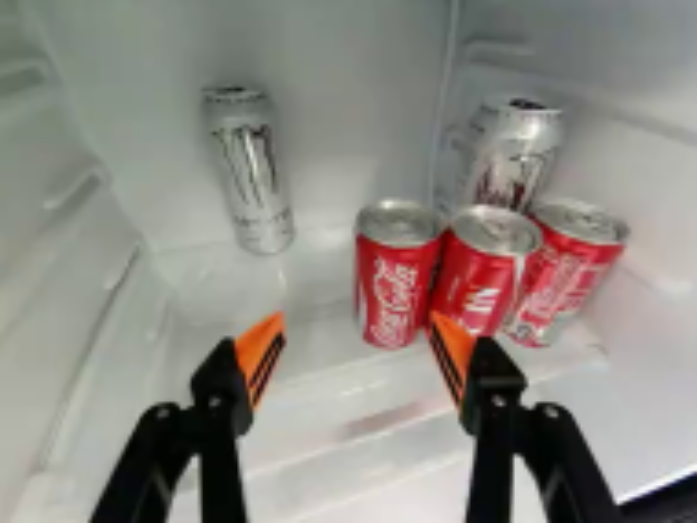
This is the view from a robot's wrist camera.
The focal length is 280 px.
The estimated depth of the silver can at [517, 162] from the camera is 8 inches.
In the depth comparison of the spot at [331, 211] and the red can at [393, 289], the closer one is the red can at [393, 289].
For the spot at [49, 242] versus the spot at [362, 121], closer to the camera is the spot at [49, 242].
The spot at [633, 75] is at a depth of 7 inches.
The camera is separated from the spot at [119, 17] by 9 inches.
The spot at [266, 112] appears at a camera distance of 10 inches.
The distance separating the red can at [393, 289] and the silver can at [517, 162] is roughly 5 inches.
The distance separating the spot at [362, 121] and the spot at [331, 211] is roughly 4 inches.
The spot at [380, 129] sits 13 inches from the camera.
